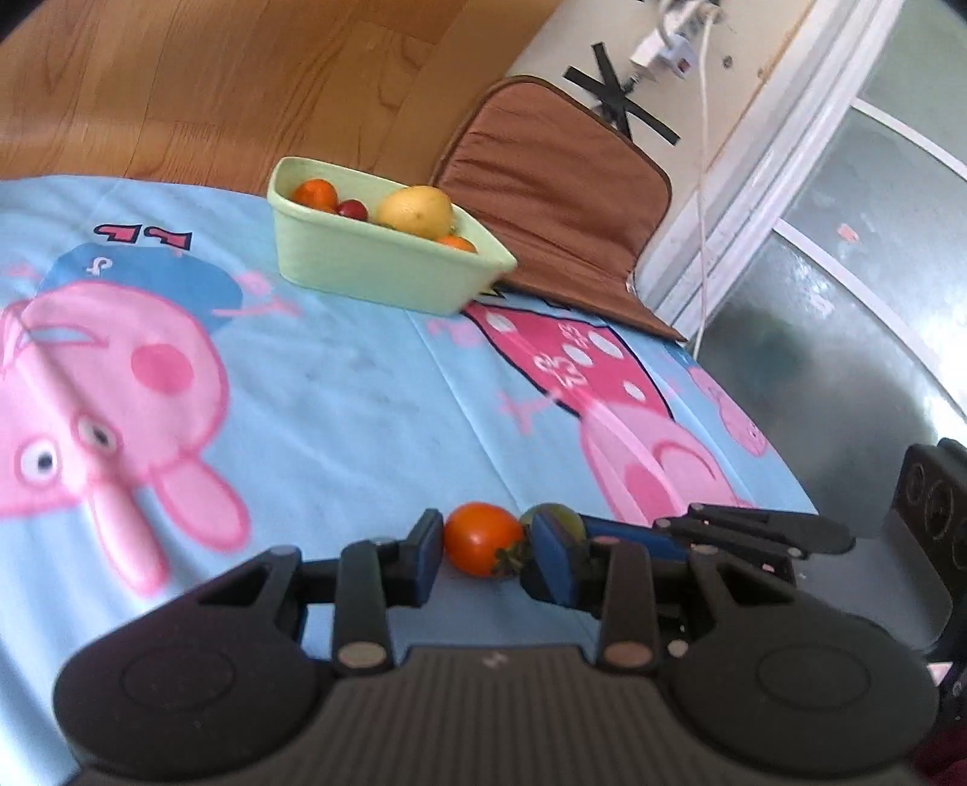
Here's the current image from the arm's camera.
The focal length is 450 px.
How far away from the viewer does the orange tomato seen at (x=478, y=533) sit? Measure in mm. 149 mm
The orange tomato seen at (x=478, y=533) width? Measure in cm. 2.3 cm
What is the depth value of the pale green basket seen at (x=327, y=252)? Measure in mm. 234 mm
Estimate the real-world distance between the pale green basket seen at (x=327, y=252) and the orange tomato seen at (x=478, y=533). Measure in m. 0.182 m
